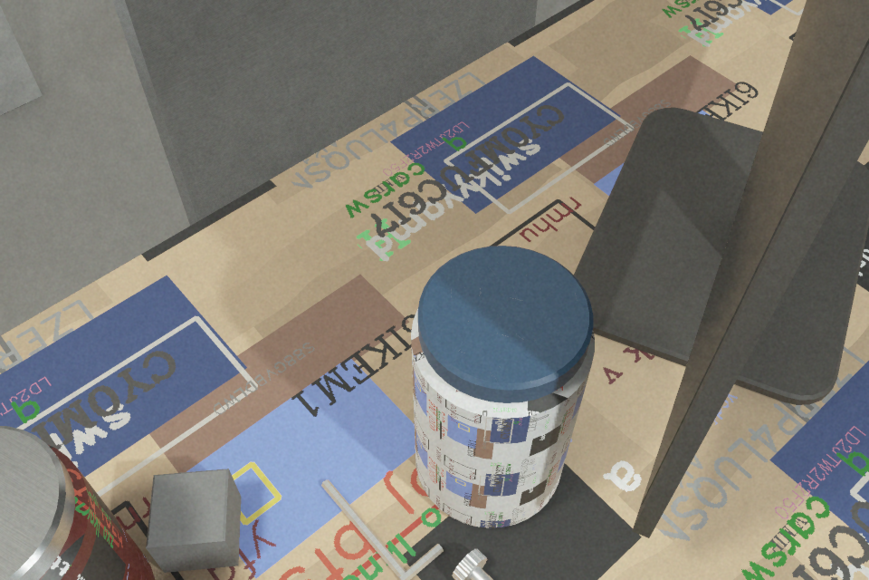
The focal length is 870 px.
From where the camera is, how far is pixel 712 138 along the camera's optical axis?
0.641 metres

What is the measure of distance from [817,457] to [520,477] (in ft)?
0.644

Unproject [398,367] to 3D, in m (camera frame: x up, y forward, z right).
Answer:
(-0.048, 0.535, -0.022)

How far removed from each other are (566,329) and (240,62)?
3.857ft

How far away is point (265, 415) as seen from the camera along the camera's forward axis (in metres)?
0.516

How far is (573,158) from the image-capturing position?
64.3 cm

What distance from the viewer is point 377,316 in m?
0.558

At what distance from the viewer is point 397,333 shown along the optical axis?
550 millimetres

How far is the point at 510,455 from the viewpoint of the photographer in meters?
0.398

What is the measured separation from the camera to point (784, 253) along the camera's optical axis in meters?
0.229

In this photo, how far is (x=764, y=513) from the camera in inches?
18.89

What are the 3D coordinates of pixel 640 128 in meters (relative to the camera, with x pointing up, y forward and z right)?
(0.121, 0.649, 0.154)

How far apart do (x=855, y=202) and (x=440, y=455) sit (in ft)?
1.215

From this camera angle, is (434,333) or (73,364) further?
(73,364)

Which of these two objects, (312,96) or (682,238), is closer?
(682,238)

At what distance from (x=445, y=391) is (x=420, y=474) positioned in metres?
0.117

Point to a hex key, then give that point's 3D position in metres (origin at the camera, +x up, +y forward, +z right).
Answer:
(377, 541), at (-0.135, 0.466, -0.031)

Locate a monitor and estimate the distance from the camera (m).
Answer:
(690, 223), 0.592 m

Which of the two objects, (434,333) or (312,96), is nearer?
(434,333)
